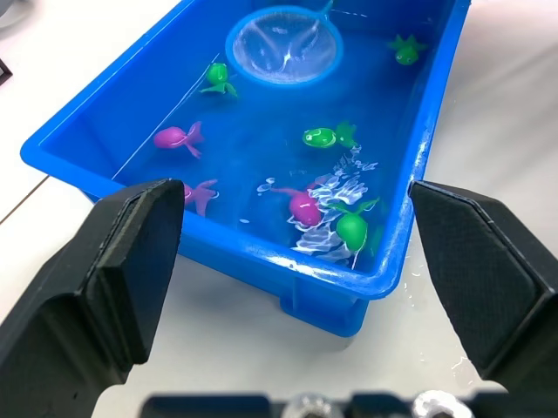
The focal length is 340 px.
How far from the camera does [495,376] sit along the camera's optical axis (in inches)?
2.53

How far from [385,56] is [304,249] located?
194 mm

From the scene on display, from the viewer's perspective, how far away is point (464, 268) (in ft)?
0.238

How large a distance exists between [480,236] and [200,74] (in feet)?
0.868

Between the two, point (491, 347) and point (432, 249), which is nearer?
point (491, 347)

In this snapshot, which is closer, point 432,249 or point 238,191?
point 432,249

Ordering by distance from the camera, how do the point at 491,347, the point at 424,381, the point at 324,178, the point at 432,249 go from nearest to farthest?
the point at 491,347 < the point at 432,249 < the point at 424,381 < the point at 324,178

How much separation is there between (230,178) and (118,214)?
16.9 cm

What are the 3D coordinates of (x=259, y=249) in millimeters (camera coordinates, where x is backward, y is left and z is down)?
(-144, 7, 19)

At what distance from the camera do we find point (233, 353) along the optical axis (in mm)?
192

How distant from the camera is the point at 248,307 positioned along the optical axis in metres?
0.202

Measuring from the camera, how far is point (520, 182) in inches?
9.62

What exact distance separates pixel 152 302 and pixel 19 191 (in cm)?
25.1

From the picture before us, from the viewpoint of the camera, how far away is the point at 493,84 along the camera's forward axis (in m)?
0.305

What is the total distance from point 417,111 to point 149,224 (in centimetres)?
16.2

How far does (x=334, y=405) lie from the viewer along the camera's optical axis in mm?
51

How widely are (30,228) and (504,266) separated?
0.928 feet

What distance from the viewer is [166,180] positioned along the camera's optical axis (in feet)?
0.285

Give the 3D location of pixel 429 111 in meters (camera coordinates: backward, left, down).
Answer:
(-0.179, -0.082, -0.050)

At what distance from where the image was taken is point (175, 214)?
0.089m

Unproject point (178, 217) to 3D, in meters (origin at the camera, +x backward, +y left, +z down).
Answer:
(-0.091, 0.026, 0.003)

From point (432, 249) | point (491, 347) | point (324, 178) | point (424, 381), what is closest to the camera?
point (491, 347)

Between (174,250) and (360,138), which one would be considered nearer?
(174,250)
